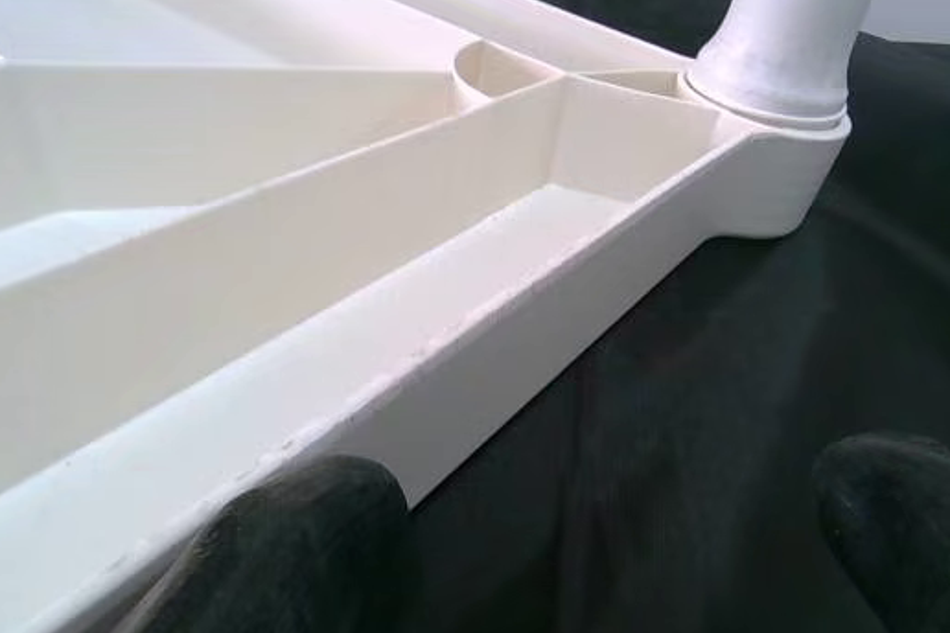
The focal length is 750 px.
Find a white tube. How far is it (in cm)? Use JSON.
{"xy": [774, 63], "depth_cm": 19.8}
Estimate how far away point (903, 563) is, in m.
0.080
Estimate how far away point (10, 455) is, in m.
0.111
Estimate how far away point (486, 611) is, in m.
0.120
